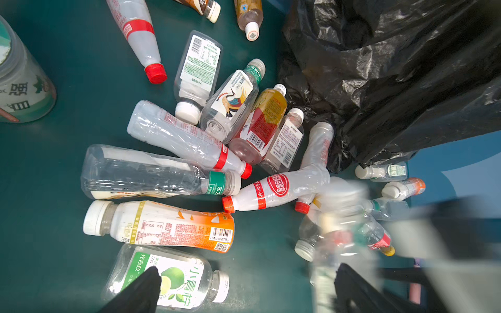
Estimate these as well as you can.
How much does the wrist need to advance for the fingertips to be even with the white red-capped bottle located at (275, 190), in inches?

approx. 7.8 in

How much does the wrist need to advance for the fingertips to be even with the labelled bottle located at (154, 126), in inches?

approx. 7.0 in

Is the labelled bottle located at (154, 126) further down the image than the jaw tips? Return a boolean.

false

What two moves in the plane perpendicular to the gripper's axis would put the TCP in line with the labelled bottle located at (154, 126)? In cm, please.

left 12.4 cm, up 2.8 cm

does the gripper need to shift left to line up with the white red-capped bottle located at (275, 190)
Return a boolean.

false

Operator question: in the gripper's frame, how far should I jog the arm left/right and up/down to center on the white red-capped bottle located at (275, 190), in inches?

right 2.1 in, down 3.3 in

